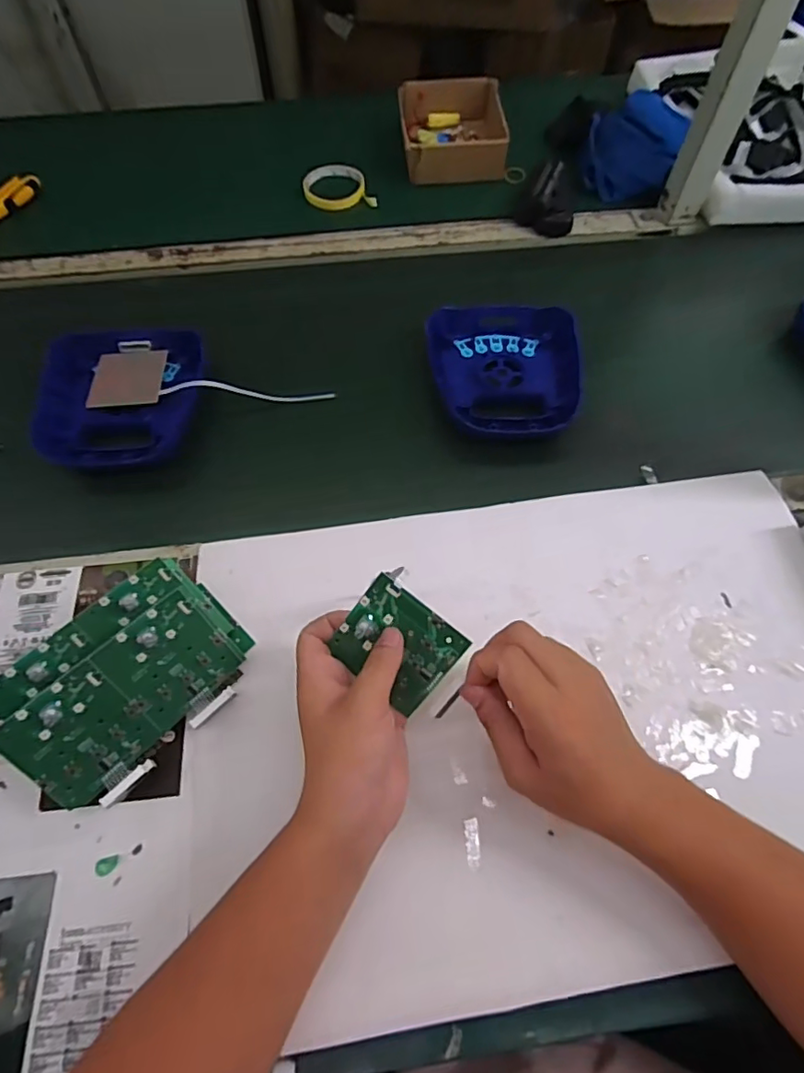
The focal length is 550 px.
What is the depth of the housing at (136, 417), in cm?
58.3
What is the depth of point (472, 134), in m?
0.758
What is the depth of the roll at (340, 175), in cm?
78.5
